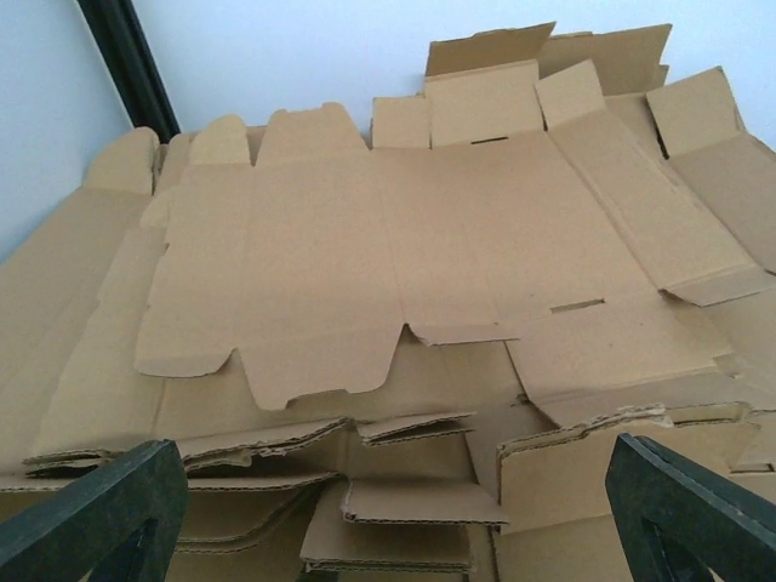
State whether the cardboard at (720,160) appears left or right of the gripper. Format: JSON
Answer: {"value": "right"}
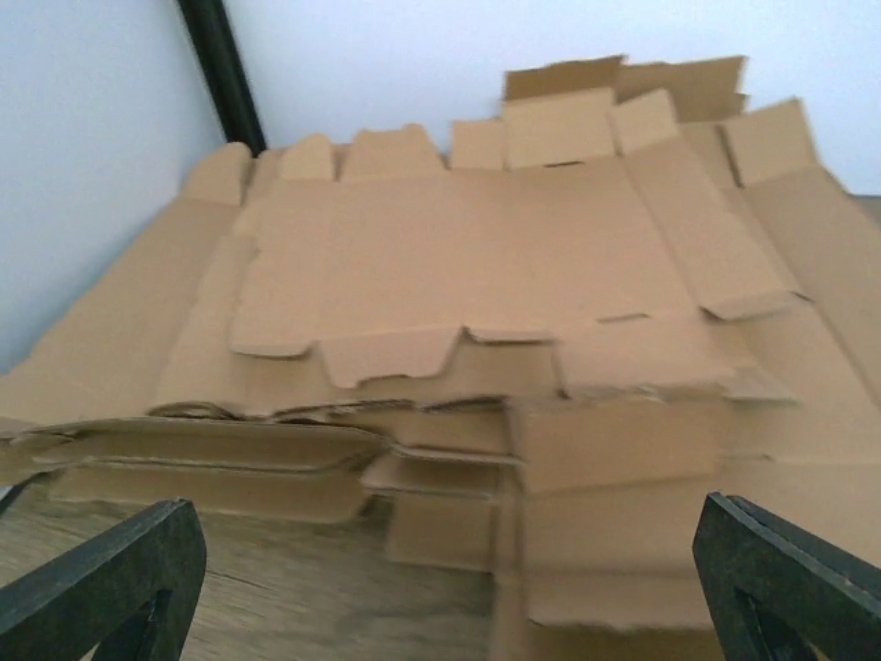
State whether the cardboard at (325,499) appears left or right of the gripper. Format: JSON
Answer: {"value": "left"}
